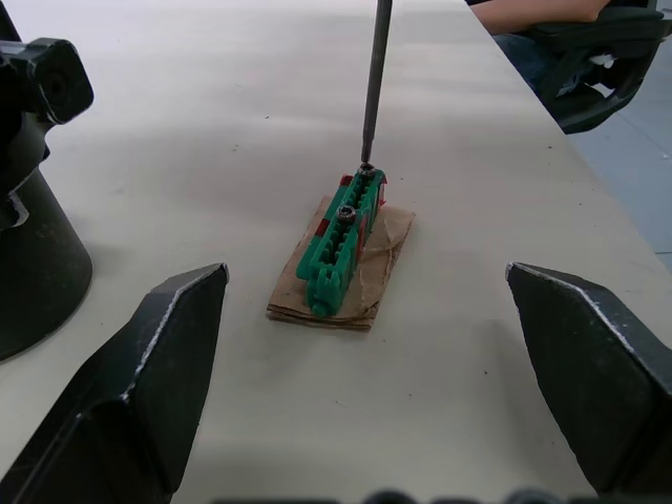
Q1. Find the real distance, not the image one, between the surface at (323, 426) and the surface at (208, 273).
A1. Estimated: 4.1 centimetres.

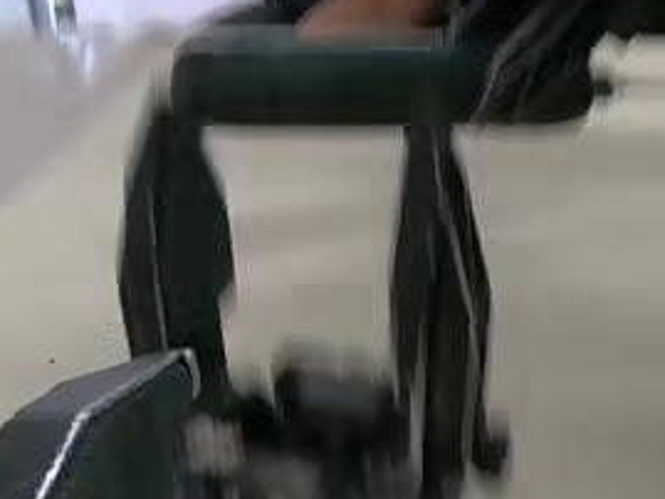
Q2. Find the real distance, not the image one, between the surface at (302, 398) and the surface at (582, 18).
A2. Estimated: 15.5 centimetres.

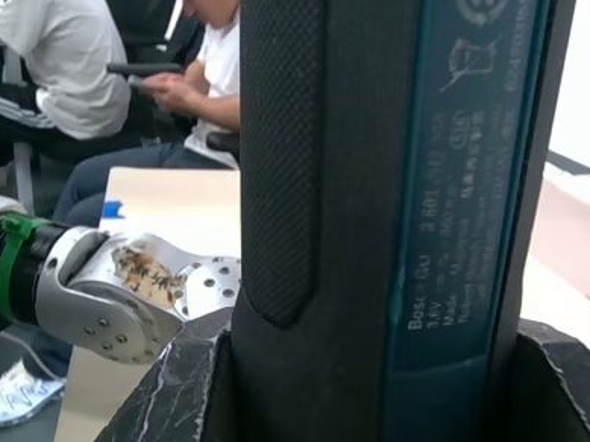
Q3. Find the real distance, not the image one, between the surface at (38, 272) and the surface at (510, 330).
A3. Estimated: 27.2 centimetres.

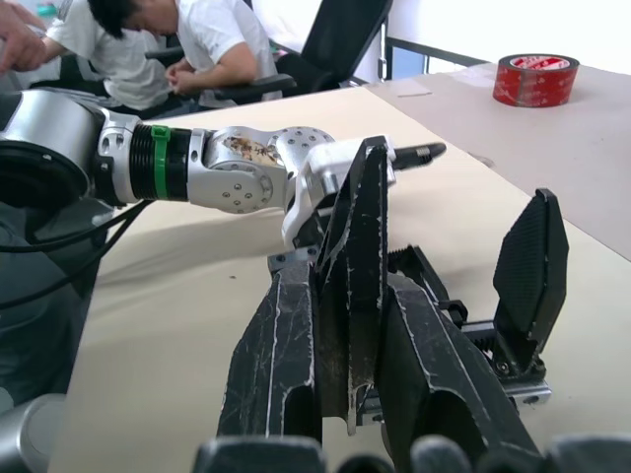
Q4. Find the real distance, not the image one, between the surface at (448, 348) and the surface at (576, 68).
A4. Estimated: 62.9 centimetres.

